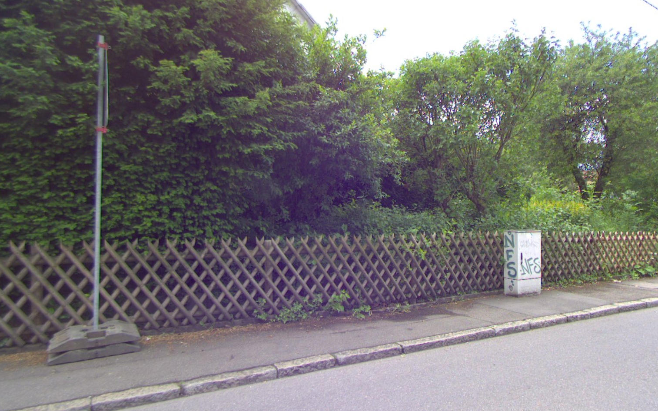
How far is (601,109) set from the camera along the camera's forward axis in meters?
13.0

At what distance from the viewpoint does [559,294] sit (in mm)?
7261

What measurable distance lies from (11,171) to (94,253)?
1.09 meters

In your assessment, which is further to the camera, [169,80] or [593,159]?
[593,159]

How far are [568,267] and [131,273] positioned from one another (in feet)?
26.4

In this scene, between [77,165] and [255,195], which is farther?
[255,195]

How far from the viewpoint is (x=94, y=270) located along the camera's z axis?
4425 millimetres

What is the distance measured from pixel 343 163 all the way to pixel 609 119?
31.7ft

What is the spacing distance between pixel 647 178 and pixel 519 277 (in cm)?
844

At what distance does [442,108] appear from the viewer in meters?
8.49

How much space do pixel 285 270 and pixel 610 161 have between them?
12.7 metres

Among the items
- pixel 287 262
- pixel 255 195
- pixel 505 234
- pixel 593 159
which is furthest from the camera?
pixel 593 159

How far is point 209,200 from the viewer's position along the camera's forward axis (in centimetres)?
548

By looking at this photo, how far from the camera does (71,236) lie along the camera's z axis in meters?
4.64

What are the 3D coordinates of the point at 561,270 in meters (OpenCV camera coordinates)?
(4.75, 1.27, 8.52)

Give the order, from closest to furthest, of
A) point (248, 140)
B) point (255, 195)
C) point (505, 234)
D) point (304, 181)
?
point (248, 140) → point (255, 195) → point (304, 181) → point (505, 234)

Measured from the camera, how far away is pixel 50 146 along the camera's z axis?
14.7 ft

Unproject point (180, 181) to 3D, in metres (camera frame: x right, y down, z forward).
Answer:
(-1.77, -0.28, 5.18)

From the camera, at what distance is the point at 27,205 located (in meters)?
4.48

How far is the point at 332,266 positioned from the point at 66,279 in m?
3.16

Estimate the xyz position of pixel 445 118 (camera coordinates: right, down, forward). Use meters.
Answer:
(2.28, -1.63, 8.24)

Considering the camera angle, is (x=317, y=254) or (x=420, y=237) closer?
(x=317, y=254)

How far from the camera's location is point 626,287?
7982 mm
